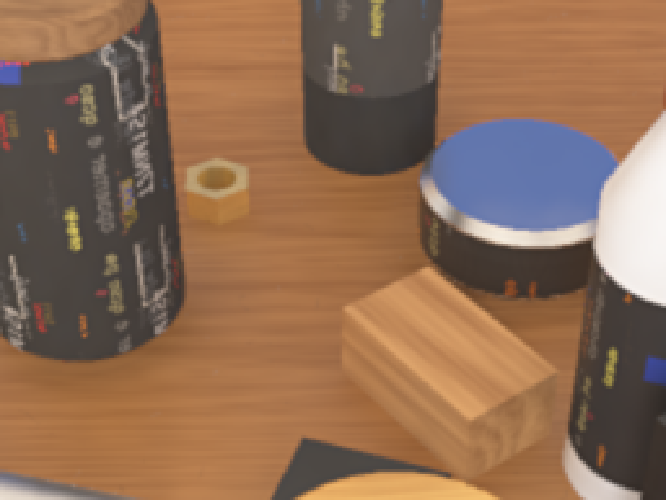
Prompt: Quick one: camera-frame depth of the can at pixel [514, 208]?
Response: 0.566 meters

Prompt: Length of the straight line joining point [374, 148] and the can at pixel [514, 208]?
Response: 0.090 meters

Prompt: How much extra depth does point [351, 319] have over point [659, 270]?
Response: 0.104 meters

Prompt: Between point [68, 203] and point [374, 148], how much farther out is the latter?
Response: 0.136 meters

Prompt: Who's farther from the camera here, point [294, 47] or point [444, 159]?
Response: point [294, 47]

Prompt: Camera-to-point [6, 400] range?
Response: 0.535 meters

